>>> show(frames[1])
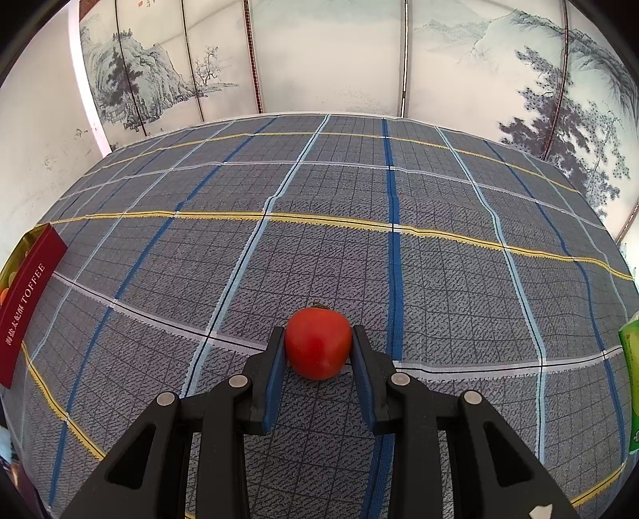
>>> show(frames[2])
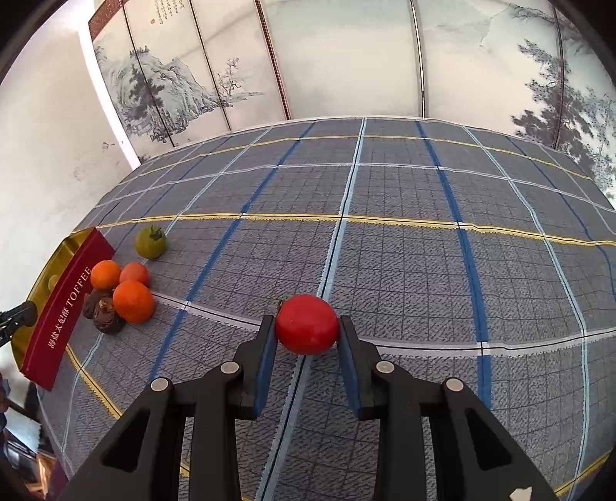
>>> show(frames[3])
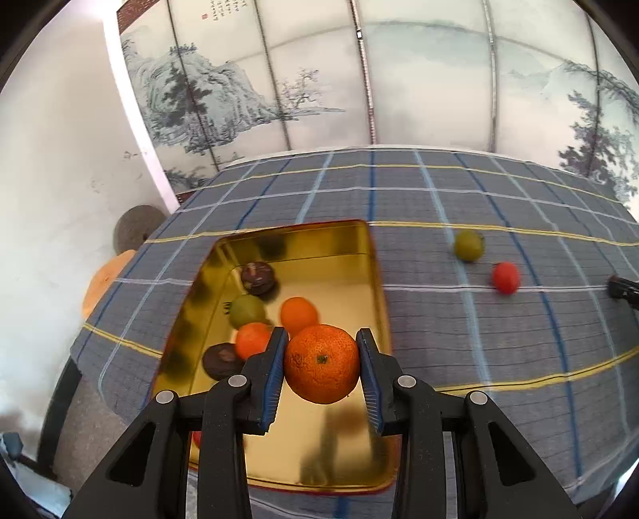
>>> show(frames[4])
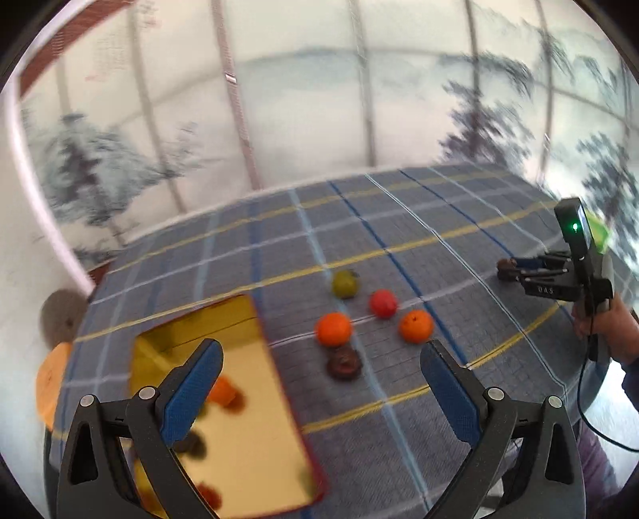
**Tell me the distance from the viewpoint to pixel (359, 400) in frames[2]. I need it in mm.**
approx. 63 millimeters

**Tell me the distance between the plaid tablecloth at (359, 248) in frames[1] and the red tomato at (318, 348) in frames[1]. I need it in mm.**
approx. 92 millimeters

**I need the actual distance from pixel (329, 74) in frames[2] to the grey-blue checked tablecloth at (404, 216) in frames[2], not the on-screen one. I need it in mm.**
approx. 729 millimeters

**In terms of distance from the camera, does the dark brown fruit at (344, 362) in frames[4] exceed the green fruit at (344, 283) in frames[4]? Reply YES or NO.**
NO

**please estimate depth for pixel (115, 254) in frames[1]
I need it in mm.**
approx. 188 millimeters

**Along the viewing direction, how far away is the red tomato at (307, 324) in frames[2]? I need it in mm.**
approx. 104 millimeters

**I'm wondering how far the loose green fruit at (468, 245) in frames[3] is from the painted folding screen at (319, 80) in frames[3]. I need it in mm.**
approx. 955 millimeters

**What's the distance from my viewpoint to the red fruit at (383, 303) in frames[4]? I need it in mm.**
approx. 277 millimeters

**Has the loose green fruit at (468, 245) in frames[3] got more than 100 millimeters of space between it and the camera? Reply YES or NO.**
YES

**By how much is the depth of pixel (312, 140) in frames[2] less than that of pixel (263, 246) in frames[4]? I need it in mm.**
83 millimeters

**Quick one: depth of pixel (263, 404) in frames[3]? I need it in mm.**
approx. 67 millimeters

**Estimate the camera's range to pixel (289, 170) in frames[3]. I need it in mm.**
approx. 523 millimeters

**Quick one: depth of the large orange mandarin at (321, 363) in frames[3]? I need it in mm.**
approx. 95 millimeters

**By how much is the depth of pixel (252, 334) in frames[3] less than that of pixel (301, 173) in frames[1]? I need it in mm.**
66 millimeters

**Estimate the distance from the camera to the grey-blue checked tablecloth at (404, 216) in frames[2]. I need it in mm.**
approx. 191 millimeters

